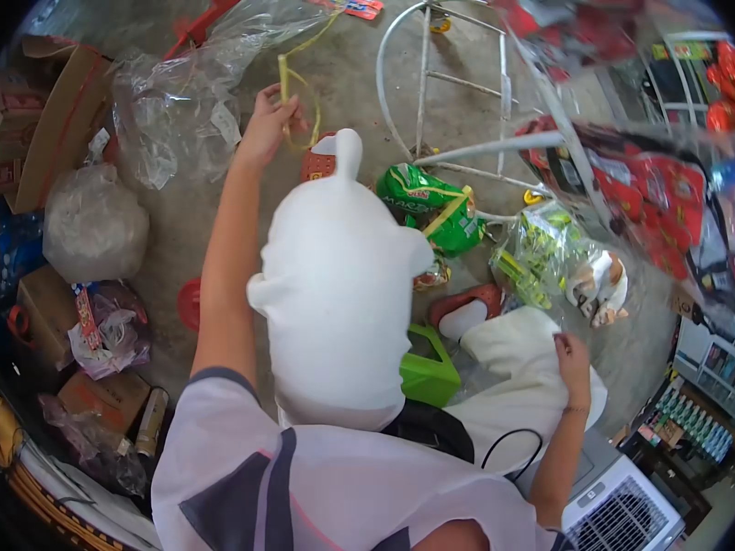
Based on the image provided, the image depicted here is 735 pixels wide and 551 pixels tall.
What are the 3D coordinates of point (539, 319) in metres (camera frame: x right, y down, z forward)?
(0.449, 0.113, 0.632)

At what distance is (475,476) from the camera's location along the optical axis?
20.6 centimetres

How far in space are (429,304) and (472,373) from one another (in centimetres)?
26.2

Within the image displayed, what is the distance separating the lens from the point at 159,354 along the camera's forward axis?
26.58 inches

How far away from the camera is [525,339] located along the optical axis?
2.027 feet

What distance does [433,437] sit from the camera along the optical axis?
31.7cm

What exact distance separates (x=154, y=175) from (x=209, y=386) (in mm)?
418

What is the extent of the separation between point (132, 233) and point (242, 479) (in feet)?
1.903

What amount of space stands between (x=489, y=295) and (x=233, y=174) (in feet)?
2.241

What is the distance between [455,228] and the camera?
56.0 cm

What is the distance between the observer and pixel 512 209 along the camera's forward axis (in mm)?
719

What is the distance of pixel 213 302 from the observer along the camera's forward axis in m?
0.290

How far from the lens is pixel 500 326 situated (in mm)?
667

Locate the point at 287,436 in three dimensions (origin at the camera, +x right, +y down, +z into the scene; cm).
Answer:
(-5.5, 10.9, 16.5)

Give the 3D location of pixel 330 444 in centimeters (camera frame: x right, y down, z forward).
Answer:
(-2.7, 12.2, 17.8)

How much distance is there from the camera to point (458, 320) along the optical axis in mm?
738

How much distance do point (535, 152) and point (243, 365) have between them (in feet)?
1.432
